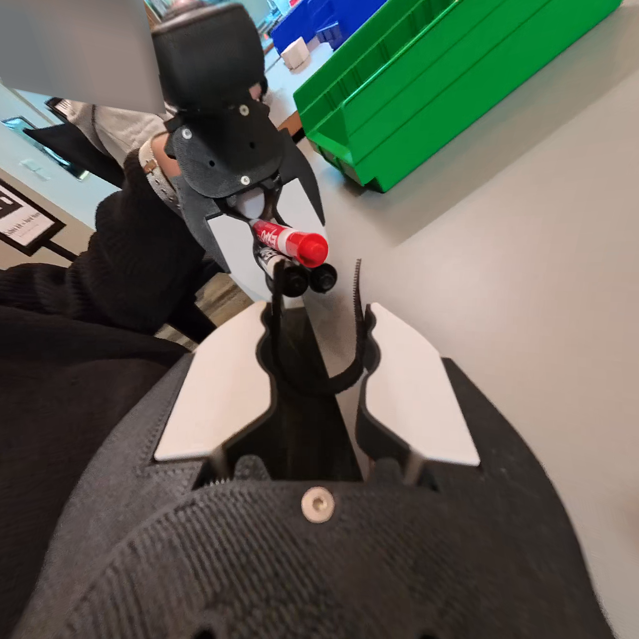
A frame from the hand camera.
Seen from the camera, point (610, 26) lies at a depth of 25 cm.
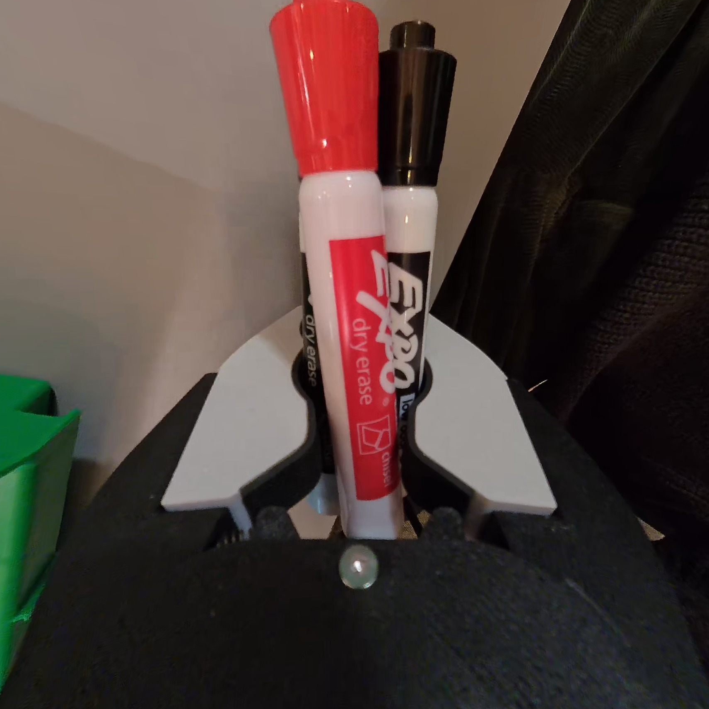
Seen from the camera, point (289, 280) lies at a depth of 14 cm.
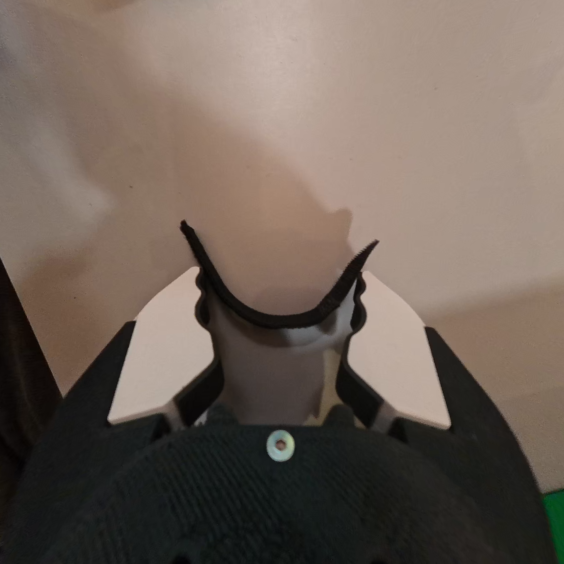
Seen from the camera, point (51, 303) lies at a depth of 14 cm.
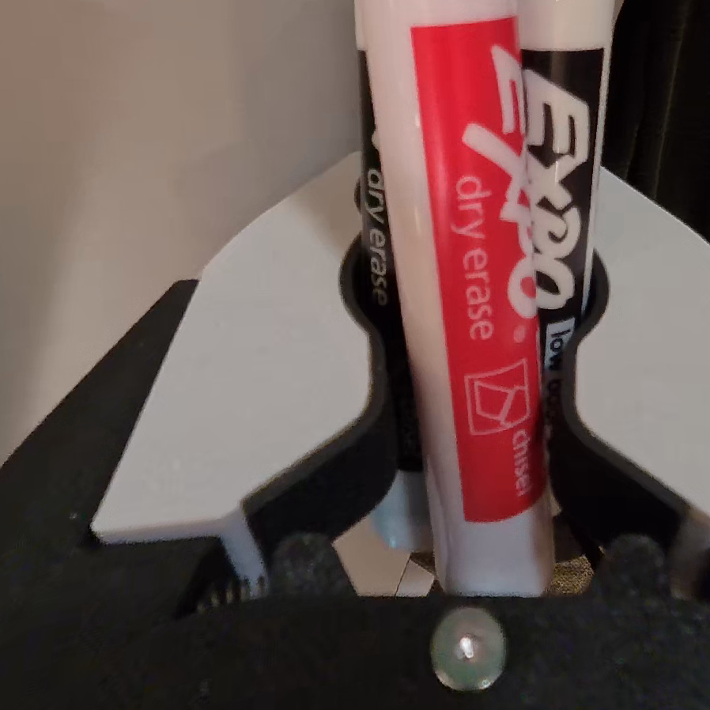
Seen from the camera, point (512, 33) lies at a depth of 6 cm.
